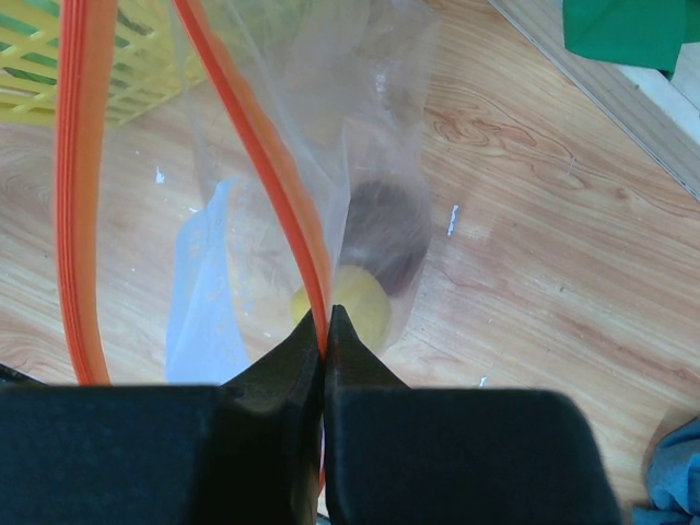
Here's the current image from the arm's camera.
* **Distance (point 671,279, point 521,50) (centimetres):** 22.3
* **camera depth of point 412,177 (centimetres):** 35.1
* **point 644,224 observed depth (centimetres):** 34.2
